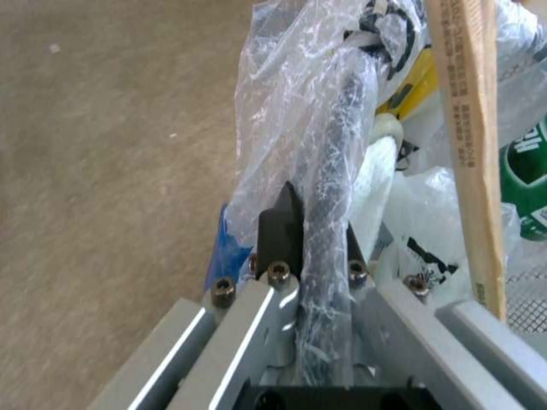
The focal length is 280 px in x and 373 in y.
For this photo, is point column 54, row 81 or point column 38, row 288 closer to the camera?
Point column 38, row 288

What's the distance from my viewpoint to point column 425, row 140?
178mm

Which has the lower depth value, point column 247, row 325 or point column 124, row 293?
Point column 247, row 325

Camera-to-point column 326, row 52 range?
133mm

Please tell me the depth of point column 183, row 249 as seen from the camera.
379mm

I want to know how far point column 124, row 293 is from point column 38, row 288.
98mm

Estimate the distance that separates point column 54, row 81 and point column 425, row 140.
521mm

